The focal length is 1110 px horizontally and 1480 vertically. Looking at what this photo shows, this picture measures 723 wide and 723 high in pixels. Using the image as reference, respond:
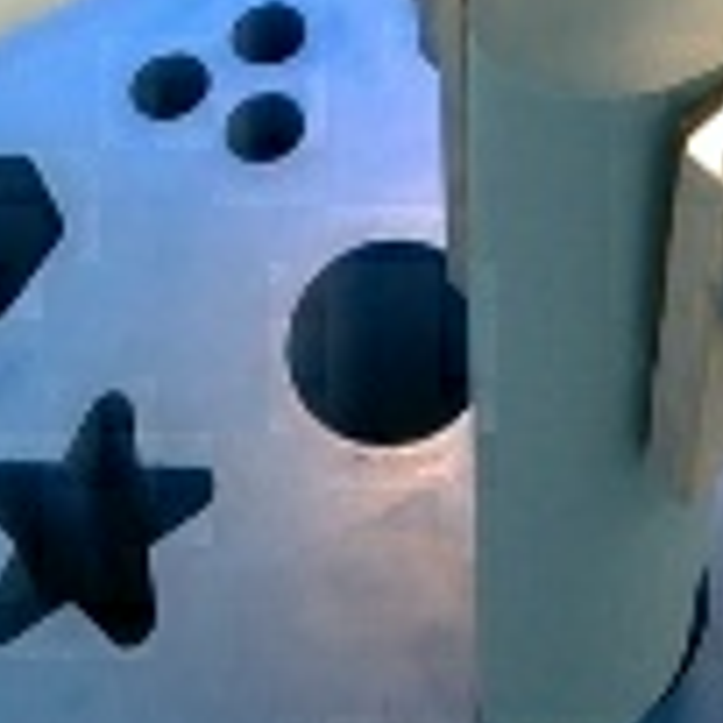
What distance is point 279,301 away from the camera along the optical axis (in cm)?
24.2

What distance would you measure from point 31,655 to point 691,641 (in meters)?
0.12

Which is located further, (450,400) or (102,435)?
(450,400)

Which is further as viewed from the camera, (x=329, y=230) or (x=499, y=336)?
(x=329, y=230)

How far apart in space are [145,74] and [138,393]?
0.254 ft

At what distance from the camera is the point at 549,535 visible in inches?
5.96

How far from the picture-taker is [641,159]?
0.12 m

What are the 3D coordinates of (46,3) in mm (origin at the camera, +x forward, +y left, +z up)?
(388, 99, 84)

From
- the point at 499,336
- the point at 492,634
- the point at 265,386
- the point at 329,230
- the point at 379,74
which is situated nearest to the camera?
the point at 499,336

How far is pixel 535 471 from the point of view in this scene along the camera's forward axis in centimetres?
14.6

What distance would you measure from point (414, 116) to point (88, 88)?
7.8 centimetres

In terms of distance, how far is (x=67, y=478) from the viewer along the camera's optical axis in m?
0.23

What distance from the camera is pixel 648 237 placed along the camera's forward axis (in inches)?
4.85

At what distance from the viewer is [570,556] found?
0.502ft

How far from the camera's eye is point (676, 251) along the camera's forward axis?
118 mm

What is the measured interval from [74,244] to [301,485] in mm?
73

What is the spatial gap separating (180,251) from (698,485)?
0.479ft

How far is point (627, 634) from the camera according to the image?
16.5 cm

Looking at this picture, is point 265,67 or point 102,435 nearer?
point 102,435

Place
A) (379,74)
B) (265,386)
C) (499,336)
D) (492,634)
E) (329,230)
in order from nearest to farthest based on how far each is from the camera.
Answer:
(499,336) < (492,634) < (265,386) < (329,230) < (379,74)

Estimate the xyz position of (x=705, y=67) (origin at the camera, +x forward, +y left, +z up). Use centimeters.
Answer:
(11.4, -3.6, 2.3)

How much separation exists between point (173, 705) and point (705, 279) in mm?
118

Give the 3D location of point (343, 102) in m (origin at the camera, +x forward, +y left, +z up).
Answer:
(0.273, 0.003, 0.045)
